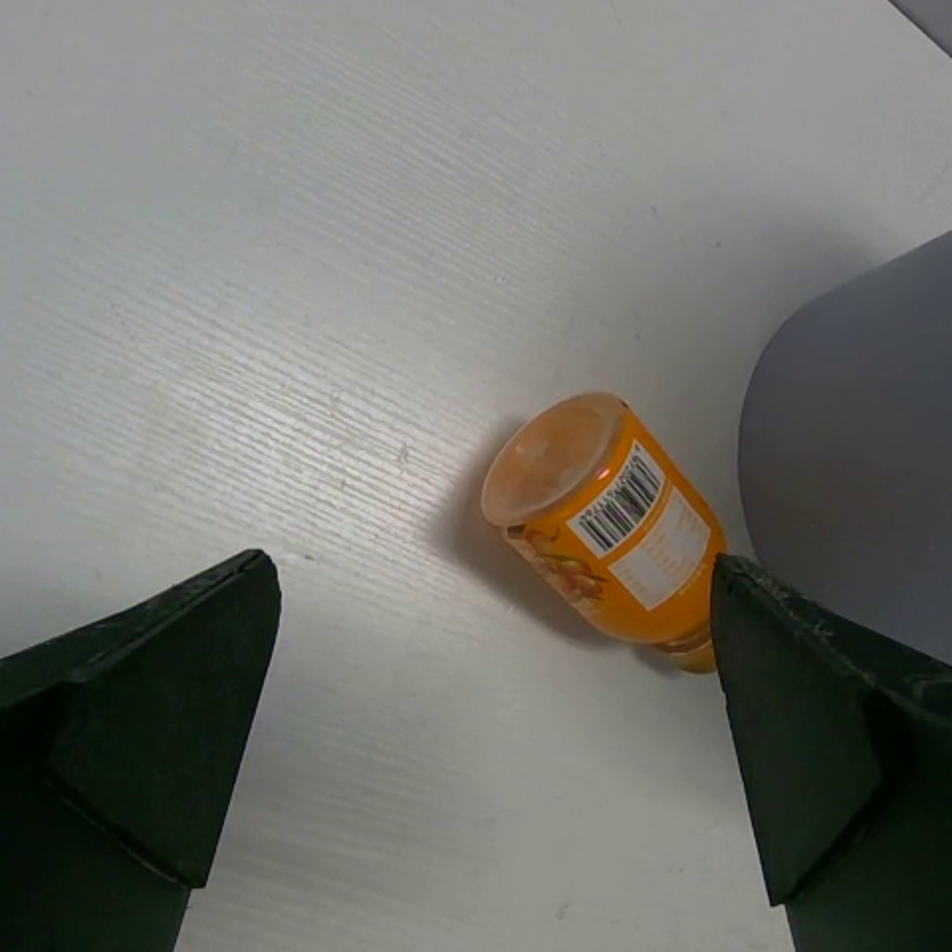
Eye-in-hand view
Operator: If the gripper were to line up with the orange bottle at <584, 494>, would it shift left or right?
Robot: right
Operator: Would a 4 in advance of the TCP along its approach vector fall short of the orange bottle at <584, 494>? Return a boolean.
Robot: False
